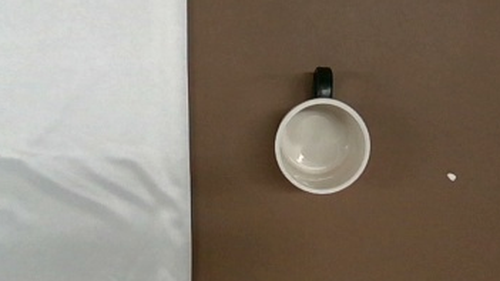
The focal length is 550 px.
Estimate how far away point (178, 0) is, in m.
0.617
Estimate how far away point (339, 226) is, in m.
0.647
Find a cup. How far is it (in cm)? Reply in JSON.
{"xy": [322, 134], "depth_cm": 63.1}
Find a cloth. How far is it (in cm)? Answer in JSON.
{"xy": [0, 90], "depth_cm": 62.6}
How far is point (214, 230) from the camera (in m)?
0.646
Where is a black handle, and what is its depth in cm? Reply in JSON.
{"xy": [322, 77], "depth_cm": 59.7}
